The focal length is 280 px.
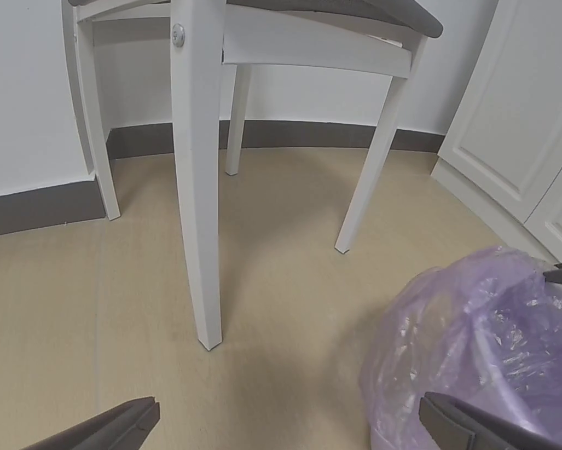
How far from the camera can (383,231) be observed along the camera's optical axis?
667 mm

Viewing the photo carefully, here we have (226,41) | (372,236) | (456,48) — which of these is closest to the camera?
(226,41)

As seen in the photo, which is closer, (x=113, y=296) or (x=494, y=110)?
(x=113, y=296)

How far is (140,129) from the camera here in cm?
73.3

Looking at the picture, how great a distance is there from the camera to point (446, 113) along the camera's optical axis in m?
1.11

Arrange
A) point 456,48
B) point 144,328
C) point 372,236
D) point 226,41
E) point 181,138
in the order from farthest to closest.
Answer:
point 456,48, point 372,236, point 144,328, point 181,138, point 226,41

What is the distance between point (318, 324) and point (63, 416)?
1.289ft

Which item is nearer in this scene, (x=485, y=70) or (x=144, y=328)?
(x=144, y=328)

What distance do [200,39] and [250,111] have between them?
2.391ft

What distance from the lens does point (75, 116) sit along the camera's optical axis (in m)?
0.42

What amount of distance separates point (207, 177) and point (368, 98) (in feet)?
3.01

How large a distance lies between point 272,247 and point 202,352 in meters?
0.25

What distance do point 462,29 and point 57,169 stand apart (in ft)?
4.36

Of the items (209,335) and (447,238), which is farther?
(447,238)

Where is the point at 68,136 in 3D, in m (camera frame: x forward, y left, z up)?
(0.432, 0.380, 0.169)

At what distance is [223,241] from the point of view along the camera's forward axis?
55.4 centimetres

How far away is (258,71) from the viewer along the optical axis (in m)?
0.77

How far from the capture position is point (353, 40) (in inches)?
9.66

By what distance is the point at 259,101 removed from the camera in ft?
2.72

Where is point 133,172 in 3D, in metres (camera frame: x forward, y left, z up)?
(0.707, 0.391, 0.146)

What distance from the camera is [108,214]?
1.787 ft

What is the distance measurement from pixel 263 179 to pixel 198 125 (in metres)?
0.58

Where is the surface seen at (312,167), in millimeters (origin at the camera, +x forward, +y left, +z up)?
(864, -95, 175)
